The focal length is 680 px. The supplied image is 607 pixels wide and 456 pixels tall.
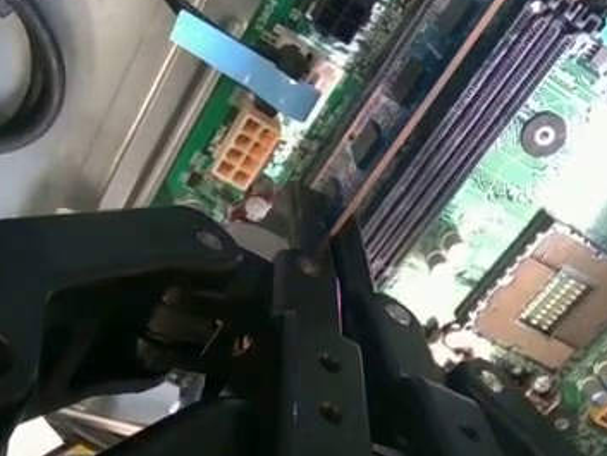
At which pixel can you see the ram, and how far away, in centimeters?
(425, 62), 16.5 centimeters

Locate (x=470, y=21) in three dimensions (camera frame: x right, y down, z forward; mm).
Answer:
(39, -48, 160)

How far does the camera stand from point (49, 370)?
9.0cm

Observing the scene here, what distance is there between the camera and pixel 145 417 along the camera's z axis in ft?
0.765

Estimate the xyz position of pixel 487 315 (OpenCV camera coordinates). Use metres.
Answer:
(0.055, 0.027, 0.205)

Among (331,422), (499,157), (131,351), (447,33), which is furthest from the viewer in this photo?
(499,157)

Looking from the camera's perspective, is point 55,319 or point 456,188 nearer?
point 55,319

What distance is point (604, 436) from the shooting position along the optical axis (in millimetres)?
233

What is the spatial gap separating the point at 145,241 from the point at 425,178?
95mm

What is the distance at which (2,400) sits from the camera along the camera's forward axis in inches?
2.55

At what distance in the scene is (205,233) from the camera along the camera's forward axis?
0.383ft

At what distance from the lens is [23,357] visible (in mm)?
70

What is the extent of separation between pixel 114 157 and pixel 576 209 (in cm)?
13.1

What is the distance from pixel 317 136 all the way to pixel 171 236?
0.240ft

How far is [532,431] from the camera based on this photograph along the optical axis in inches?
4.13

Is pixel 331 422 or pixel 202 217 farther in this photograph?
pixel 202 217

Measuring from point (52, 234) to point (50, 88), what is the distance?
98 mm

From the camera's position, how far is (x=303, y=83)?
15.0cm
